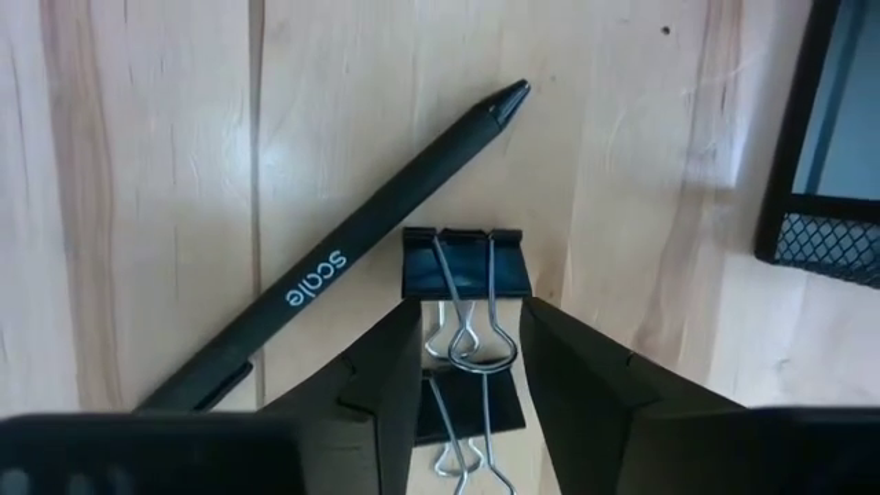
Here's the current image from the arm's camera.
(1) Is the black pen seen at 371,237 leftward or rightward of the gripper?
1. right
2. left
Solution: 2.
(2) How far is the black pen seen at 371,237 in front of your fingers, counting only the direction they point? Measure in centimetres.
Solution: 1.1 cm.
